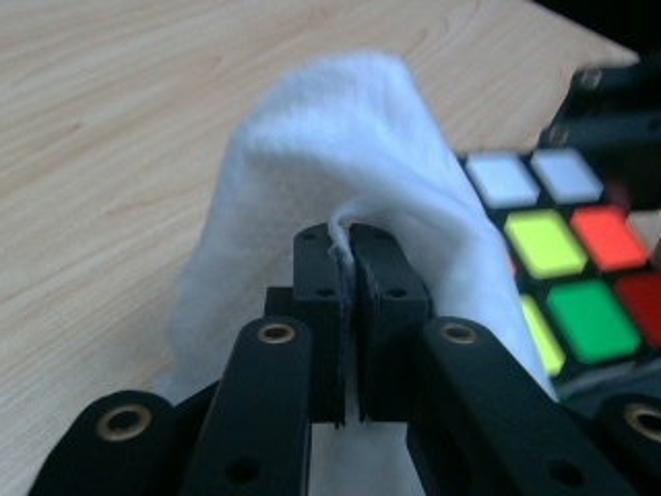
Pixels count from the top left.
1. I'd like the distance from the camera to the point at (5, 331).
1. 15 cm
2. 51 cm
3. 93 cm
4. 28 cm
1. 15 cm
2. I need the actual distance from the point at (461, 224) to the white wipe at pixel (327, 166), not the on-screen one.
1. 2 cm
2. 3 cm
2. 3 cm
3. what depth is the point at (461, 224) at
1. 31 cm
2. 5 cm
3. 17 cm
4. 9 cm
4. 9 cm
